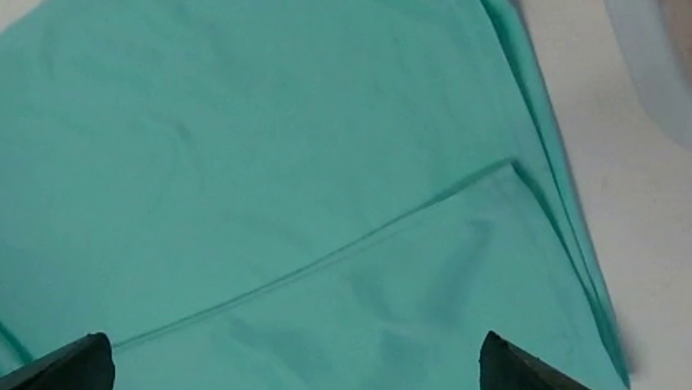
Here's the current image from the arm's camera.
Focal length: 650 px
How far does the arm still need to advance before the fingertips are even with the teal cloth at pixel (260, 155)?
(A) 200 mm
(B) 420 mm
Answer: (A)
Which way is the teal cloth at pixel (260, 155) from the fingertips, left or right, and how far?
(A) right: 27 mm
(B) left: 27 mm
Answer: (B)
